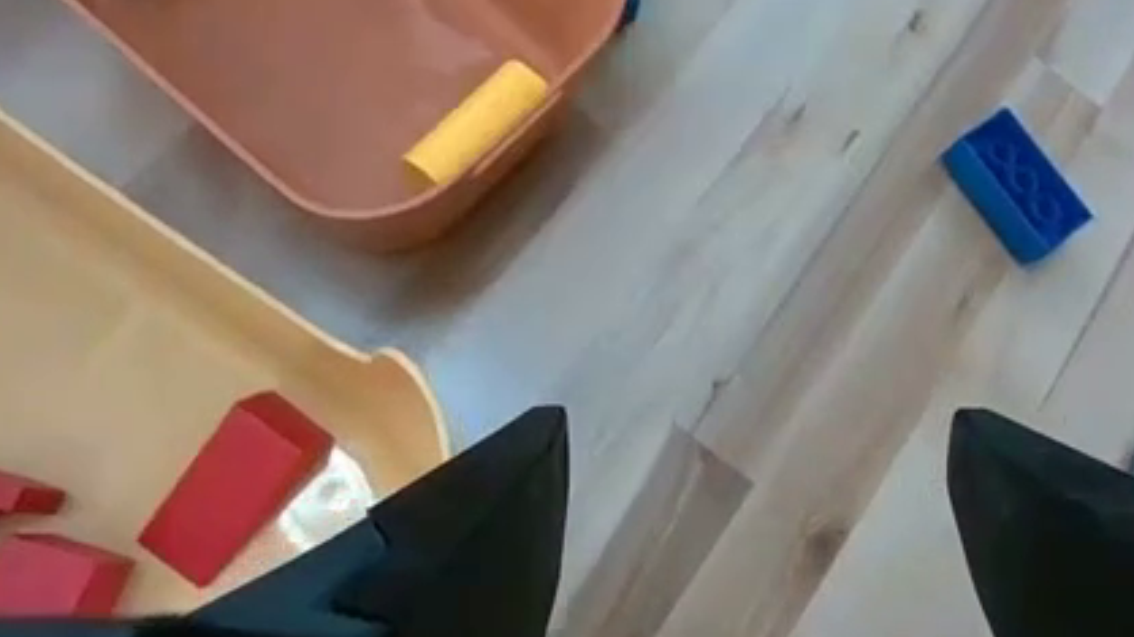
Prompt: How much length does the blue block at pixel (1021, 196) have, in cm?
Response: Best guess, 6.5 cm.

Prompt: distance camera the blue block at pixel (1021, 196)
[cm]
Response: That's 39.3 cm.

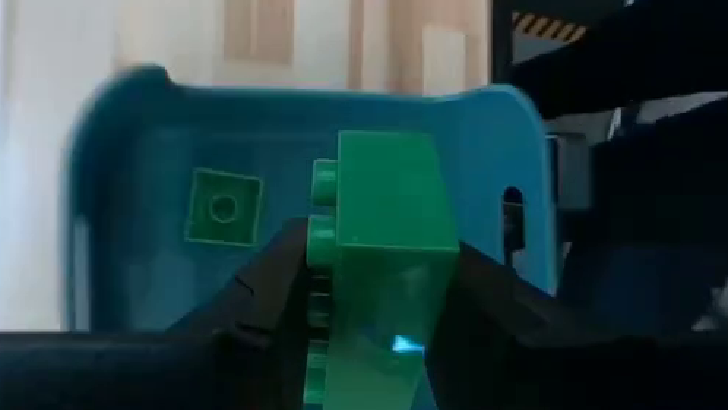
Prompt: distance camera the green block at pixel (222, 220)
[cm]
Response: That's 22.7 cm.

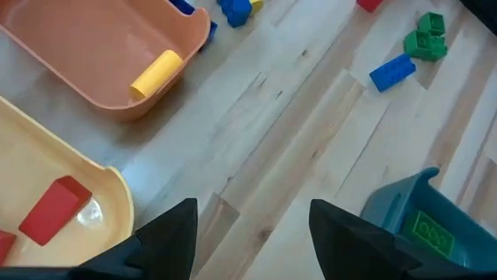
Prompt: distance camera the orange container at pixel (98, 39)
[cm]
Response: That's 32.3 cm.

